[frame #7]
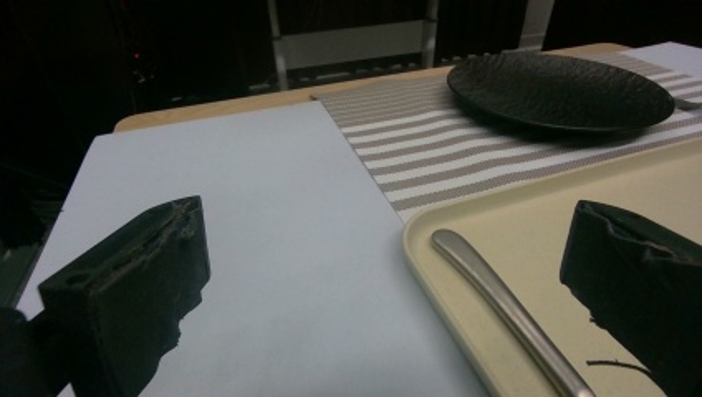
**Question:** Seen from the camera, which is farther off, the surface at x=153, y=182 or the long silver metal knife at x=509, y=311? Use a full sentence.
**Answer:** Measured from the camera, the farther of the surface at x=153, y=182 and the long silver metal knife at x=509, y=311 is the surface at x=153, y=182.

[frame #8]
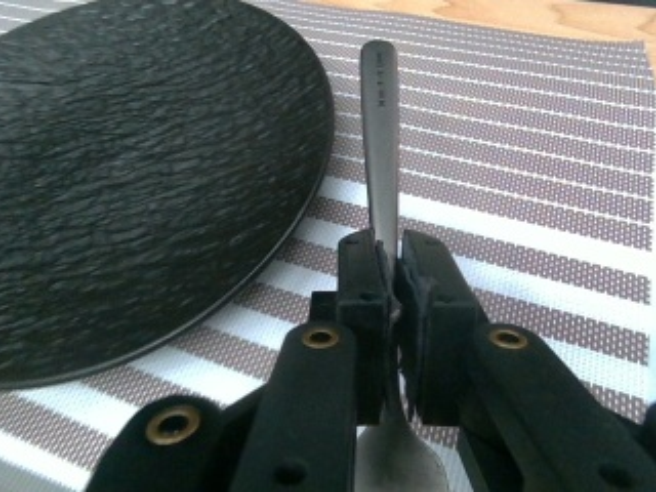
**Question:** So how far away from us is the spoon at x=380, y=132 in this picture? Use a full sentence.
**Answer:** Looking through the camera, the spoon at x=380, y=132 is about 4 in away.

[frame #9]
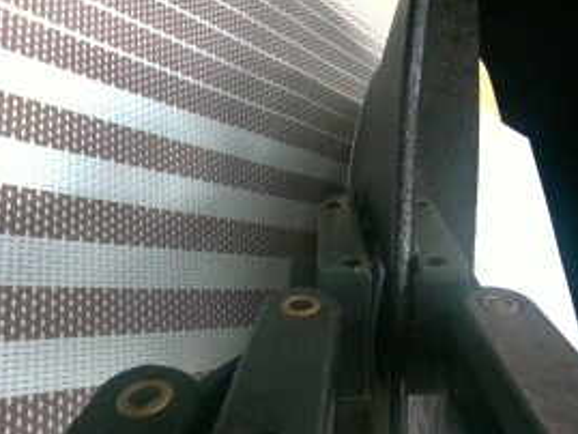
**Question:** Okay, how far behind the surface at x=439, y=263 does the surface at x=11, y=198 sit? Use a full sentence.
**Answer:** Along the viewing axis, the surface at x=11, y=198 lies beyond the surface at x=439, y=263 by 1 in.

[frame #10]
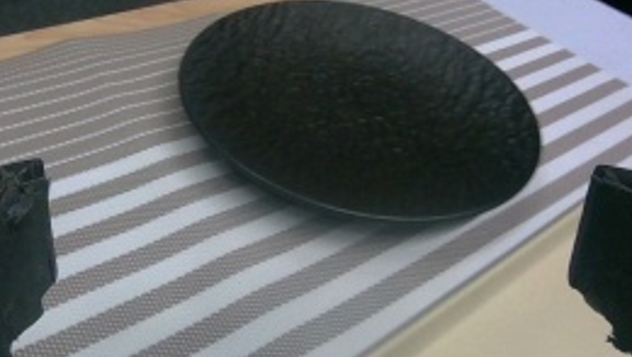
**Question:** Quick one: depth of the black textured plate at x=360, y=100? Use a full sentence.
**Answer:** From the viewpoint of this photo, the black textured plate at x=360, y=100 is 13 in away.

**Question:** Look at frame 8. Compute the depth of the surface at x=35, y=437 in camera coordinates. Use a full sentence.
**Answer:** The distance between the lens and the surface at x=35, y=437 is 6 in.

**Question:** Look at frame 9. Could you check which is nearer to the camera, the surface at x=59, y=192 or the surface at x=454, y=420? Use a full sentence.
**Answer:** Between the surface at x=59, y=192 and the surface at x=454, y=420, the one closer to the camera is the surface at x=454, y=420.

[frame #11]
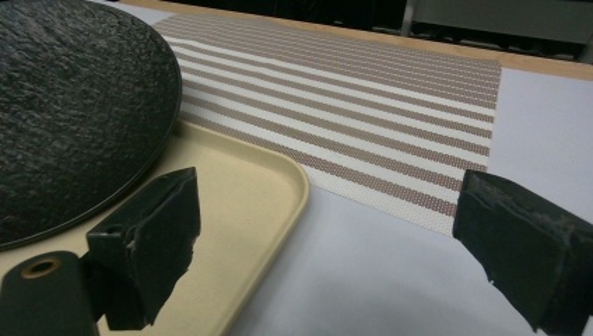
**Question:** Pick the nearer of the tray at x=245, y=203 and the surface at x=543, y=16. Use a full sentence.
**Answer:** When the tray at x=245, y=203 and the surface at x=543, y=16 are compared by distance to the camera, the closer is the tray at x=245, y=203.

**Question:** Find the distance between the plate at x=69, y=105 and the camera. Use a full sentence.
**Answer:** The distance from the camera to the plate at x=69, y=105 comes out to 8 in.

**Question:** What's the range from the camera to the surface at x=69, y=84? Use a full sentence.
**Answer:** From the lens, the surface at x=69, y=84 is about 8 in away.

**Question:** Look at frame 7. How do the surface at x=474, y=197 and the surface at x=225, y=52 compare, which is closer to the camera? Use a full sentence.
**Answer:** Between the surface at x=474, y=197 and the surface at x=225, y=52, the lens is nearest to the surface at x=474, y=197.

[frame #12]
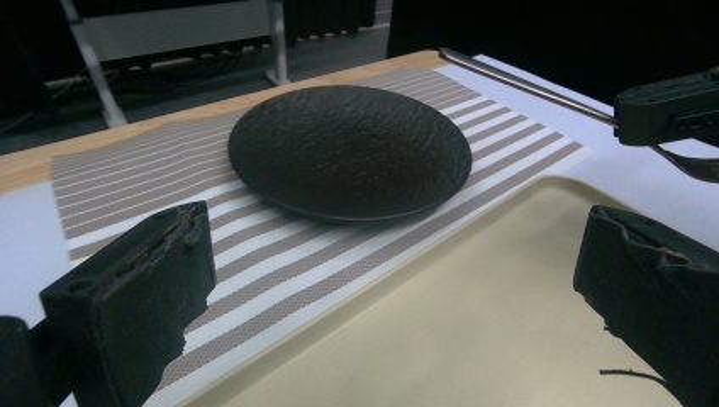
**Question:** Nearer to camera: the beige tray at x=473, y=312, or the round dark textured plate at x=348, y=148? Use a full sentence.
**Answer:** Looking at the beige tray at x=473, y=312 and the round dark textured plate at x=348, y=148, the camera sits closer to the beige tray.

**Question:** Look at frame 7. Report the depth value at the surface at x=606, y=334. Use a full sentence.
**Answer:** The distance between the lens and the surface at x=606, y=334 is 7 in.

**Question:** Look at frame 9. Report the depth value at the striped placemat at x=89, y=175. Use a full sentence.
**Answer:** The camera sees the striped placemat at x=89, y=175 at a depth of 5 in.

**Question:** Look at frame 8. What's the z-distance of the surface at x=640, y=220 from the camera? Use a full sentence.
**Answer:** Relative to the camera, the surface at x=640, y=220 sits at a depth of 7 in.

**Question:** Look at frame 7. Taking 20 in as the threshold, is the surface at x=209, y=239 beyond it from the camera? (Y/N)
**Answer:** N

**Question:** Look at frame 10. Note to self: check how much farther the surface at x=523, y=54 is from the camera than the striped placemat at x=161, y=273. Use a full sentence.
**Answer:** The difference in camera distance, the surface at x=523, y=54 minus the striped placemat at x=161, y=273, is 8 in.

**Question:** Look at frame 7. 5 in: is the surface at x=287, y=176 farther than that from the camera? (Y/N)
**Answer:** Y

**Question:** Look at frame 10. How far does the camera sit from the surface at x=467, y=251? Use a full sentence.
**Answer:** Looking through the camera, the surface at x=467, y=251 is about 10 in away.

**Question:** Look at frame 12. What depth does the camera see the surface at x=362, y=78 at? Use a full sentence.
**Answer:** The distance from the camera to the surface at x=362, y=78 is 20 in.

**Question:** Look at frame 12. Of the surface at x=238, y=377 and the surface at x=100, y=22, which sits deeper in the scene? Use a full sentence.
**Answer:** Given the surface at x=238, y=377 and the surface at x=100, y=22, the farther one from the lens is the surface at x=100, y=22.

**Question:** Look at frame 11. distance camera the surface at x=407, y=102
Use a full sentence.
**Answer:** The distance between the lens and the surface at x=407, y=102 is 11 in.

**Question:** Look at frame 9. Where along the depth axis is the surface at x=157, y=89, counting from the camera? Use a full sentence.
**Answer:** From the look of it, the surface at x=157, y=89 is 6 in from the camera.

